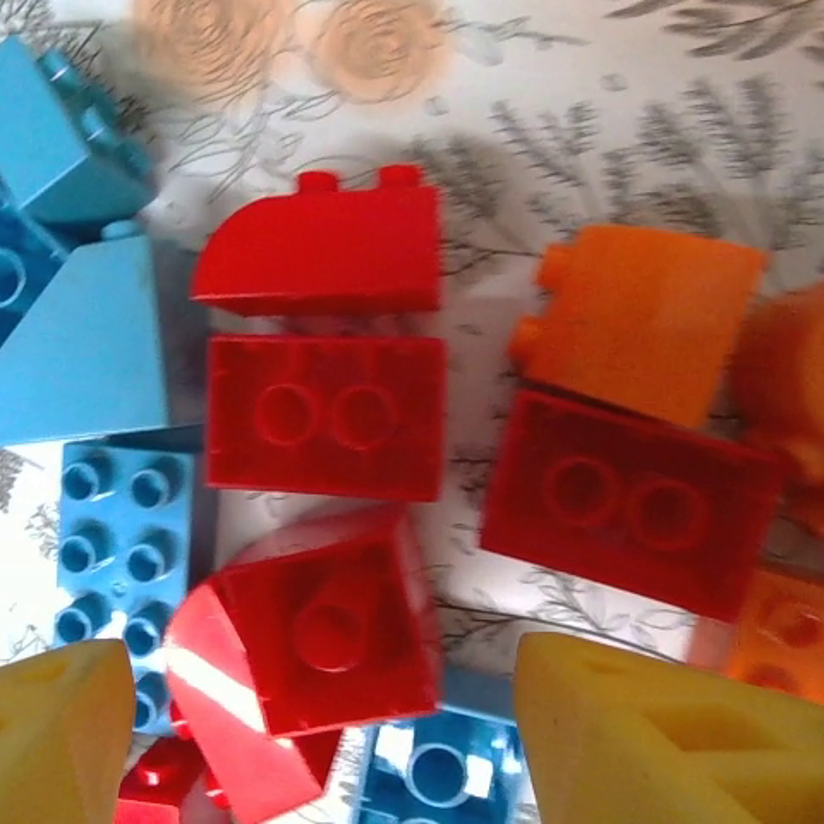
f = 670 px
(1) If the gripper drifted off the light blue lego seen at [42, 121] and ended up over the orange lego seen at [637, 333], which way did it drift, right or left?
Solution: right
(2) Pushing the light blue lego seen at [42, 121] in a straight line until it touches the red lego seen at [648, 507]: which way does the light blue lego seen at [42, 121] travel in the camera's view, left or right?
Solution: right
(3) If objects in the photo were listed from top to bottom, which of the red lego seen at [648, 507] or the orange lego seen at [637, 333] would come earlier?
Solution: the orange lego
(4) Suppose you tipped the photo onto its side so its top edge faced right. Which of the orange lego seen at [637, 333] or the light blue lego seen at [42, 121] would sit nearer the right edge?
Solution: the light blue lego
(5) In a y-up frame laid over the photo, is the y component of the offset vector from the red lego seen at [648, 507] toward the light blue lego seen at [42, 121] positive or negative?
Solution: positive
